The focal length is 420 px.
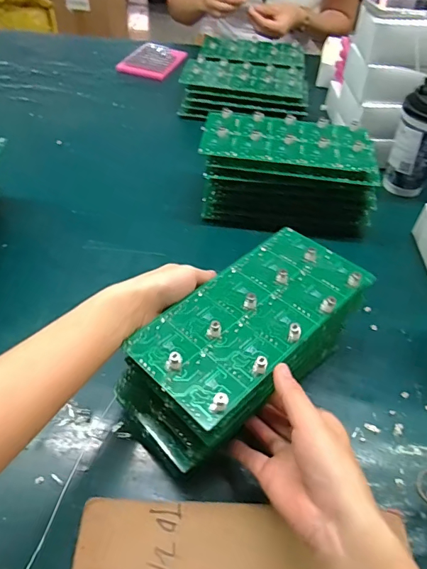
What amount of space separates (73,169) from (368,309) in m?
0.51

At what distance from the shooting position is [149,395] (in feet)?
1.24

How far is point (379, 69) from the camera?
63.4cm

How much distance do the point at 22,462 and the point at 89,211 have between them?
0.38 meters

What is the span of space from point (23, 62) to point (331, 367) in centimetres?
96.8

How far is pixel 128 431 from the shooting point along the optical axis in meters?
0.41

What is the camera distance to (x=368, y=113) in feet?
2.21

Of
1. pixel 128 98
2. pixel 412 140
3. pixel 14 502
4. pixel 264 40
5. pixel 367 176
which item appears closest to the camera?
pixel 14 502

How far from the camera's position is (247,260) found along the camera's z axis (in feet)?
1.42

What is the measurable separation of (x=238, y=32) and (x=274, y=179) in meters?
0.77

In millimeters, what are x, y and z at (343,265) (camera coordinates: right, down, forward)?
(131, -19, 429)

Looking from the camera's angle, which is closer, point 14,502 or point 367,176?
point 14,502

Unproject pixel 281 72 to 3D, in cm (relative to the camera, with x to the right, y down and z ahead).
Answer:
(13.9, -43.1, 86.5)

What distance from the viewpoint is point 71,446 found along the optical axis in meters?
0.40

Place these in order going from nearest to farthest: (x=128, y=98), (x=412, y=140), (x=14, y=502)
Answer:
(x=14, y=502)
(x=412, y=140)
(x=128, y=98)

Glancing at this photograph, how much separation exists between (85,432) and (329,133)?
0.50m

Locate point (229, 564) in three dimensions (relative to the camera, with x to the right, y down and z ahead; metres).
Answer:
(0.012, 0.209, 0.317)

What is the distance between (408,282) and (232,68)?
1.882 ft

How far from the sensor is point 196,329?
36.7 centimetres

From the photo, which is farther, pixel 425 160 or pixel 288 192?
pixel 425 160

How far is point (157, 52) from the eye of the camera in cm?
99.7

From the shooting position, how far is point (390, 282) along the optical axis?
0.56 metres

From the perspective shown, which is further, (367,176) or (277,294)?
(367,176)
